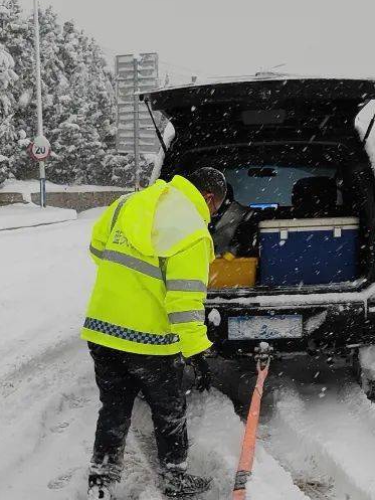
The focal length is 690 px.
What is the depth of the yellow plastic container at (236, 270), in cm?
476.6
